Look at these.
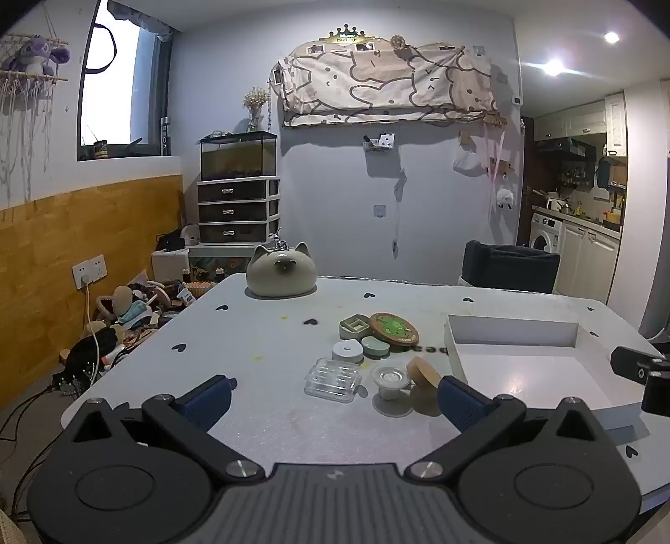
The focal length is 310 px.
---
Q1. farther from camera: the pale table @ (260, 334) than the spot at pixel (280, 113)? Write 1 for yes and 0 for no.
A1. 0

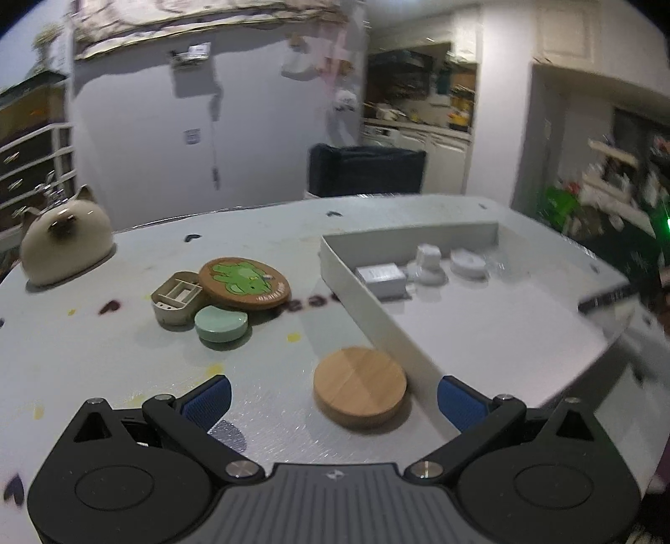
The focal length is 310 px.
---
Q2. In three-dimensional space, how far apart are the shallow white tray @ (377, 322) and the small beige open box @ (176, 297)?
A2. 20.5 centimetres

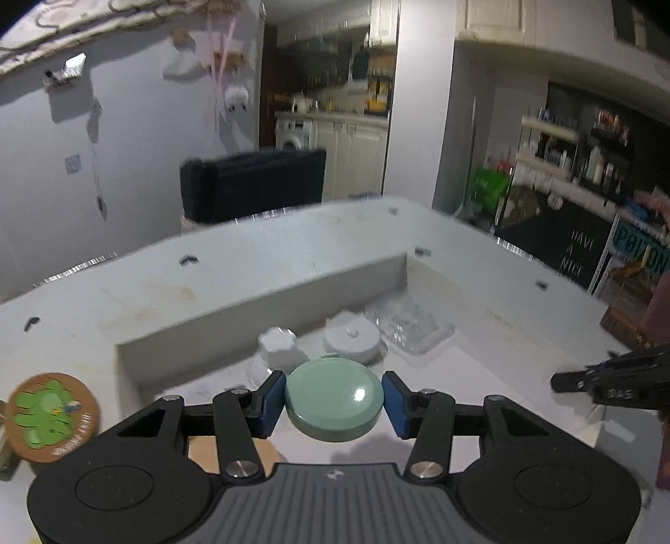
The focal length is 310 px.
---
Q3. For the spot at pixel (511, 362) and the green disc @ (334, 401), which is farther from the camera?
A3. the spot at pixel (511, 362)

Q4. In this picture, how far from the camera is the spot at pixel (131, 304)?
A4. 31.6 centimetres

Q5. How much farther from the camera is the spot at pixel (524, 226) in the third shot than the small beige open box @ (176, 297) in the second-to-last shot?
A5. 107.7 centimetres

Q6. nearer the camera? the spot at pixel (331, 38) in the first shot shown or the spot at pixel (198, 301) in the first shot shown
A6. the spot at pixel (198, 301) in the first shot shown

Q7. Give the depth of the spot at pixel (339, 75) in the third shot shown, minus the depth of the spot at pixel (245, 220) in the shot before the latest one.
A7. 190.7 centimetres

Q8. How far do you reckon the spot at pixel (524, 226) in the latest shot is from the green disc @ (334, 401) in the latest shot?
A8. 165.2 centimetres

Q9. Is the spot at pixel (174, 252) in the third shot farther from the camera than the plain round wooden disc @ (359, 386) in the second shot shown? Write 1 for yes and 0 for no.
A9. 1

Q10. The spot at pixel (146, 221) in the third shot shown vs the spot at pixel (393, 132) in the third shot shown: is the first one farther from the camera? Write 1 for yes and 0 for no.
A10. 0

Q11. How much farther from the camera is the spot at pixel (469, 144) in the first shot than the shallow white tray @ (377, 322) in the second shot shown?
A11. 90.3 centimetres

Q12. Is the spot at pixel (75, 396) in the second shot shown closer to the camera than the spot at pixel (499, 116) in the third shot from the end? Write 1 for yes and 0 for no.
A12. 1

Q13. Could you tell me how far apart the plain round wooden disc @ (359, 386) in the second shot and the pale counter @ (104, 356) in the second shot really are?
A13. 23.3 centimetres

